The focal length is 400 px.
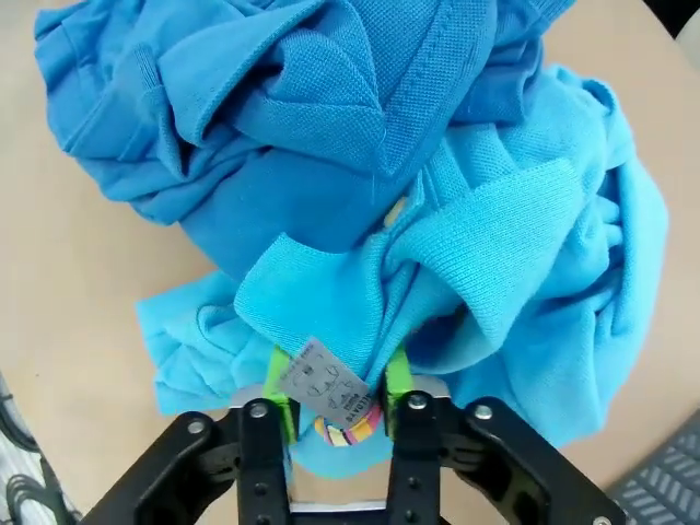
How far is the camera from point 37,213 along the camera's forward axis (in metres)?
0.238

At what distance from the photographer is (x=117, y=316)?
0.221 m

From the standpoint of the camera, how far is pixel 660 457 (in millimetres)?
173

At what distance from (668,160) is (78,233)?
0.394m

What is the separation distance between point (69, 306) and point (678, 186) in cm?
41.1

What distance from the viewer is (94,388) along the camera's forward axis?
0.726 feet

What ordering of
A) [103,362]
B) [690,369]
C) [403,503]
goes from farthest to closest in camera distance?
[103,362]
[690,369]
[403,503]

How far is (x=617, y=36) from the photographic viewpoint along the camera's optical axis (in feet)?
0.633

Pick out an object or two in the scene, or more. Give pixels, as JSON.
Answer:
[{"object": "small grey label", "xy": [325, 383]}]

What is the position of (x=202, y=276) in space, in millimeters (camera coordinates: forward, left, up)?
(215, 86, -4)

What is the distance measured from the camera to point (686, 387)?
0.175 metres

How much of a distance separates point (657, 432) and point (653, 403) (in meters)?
0.021

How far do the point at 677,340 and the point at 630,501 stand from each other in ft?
0.342

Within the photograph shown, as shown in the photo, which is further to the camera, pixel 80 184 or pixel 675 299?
pixel 80 184

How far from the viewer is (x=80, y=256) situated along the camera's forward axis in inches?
9.00

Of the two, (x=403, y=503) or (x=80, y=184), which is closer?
(x=403, y=503)

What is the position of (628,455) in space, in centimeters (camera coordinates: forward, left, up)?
(17.7, -16.3, -11.0)

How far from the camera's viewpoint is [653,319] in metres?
0.182
